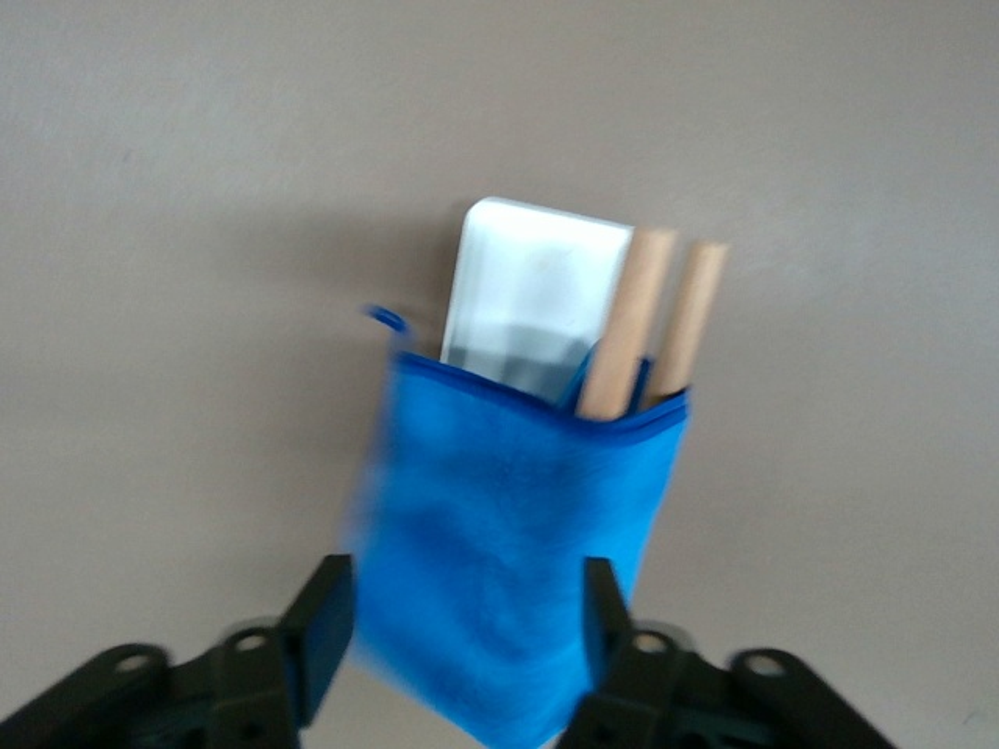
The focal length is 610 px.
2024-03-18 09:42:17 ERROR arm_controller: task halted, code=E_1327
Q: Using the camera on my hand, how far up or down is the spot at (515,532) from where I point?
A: up: 0.3 cm
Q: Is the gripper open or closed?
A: The gripper is open, with a wide gap between its two jaws.
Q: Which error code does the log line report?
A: E_1327
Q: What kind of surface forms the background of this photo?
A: It is a plain, smooth, greyish-beige surface.
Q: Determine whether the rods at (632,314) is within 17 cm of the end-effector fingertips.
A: yes
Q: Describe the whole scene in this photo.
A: A bright blue fabric pouch holds a white, round-cornered flat object and two light wooden sticks that poke out of its top. Two black gripper jaws reach in from the bottom of the view, on either side of the pouch's lower part. The background is plain greyish-beige, and parts of the picture are blurred.
